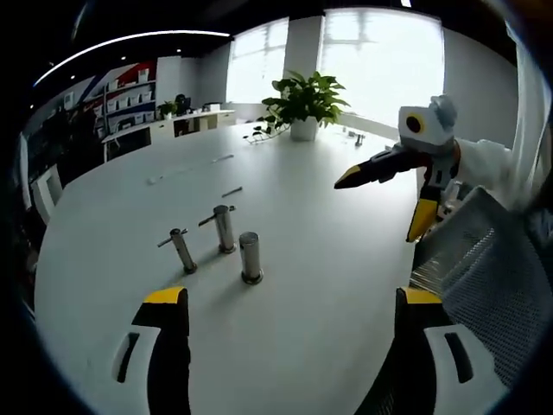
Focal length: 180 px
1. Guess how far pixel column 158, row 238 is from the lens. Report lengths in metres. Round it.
0.24 metres
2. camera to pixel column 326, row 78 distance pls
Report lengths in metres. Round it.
0.65 metres
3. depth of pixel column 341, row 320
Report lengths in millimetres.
169 millimetres
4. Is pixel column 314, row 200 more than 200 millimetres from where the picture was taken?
Yes
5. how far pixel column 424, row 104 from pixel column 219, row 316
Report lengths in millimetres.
2598 millimetres
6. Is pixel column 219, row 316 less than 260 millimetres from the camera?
Yes
